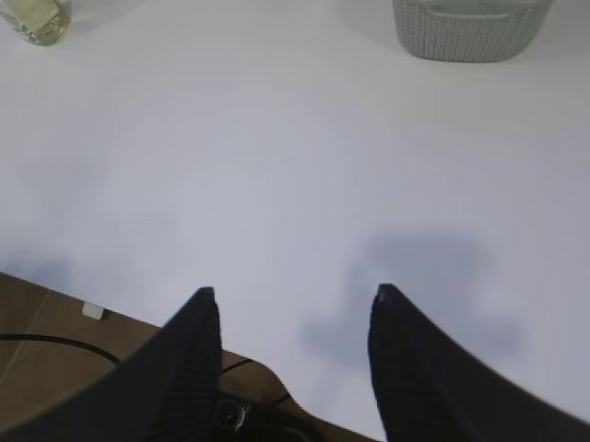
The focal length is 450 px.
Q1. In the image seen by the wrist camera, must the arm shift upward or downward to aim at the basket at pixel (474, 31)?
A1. Up.

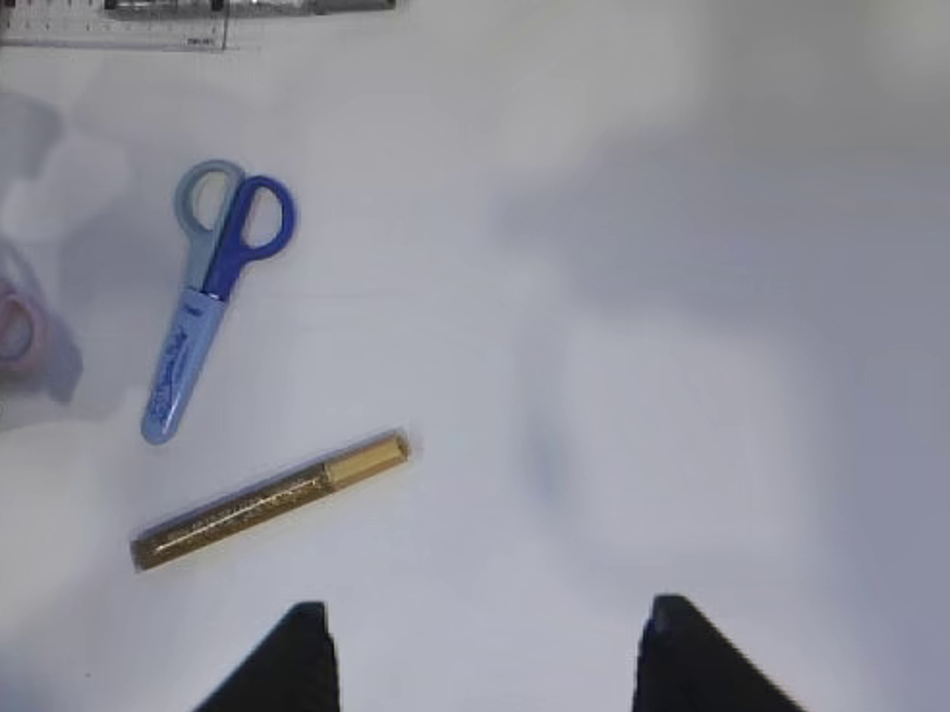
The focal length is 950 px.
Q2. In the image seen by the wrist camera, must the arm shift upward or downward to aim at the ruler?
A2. Up.

